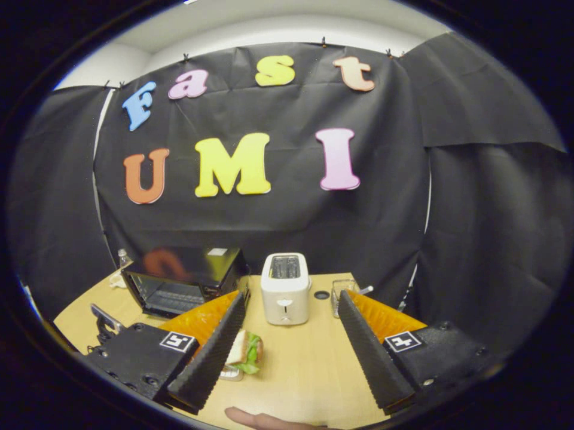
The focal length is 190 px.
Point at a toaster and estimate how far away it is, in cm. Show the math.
Position in the image: (284, 282)
Edges: (260, 288), (309, 288)
Size in pixels = 309 - 260 = 49 px
Real size ≈ 12.7 cm
Depth = focal length · real size / size in pixels = 190 · 12.7 / 49 = 49.2 cm
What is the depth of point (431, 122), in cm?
58.7
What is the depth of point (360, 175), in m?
0.772
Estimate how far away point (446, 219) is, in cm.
63.2
